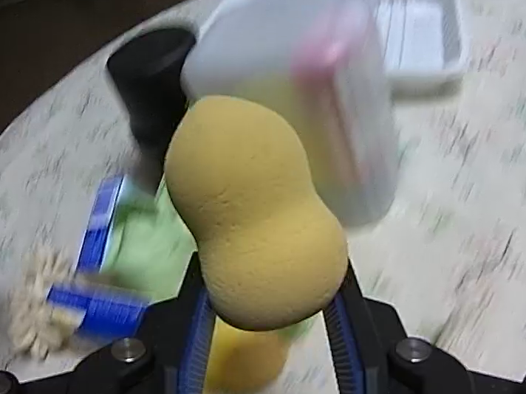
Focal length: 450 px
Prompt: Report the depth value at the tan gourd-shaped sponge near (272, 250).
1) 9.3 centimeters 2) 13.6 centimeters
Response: 1

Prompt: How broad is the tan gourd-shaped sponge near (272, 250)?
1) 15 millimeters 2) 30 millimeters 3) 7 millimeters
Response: 2

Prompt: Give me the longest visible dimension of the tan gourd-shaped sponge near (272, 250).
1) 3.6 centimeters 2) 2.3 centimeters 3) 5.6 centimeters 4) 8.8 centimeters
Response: 3

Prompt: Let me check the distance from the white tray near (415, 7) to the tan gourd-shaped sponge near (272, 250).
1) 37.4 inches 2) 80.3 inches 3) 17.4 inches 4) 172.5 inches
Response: 3

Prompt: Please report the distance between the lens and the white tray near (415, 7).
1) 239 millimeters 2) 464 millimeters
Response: 2

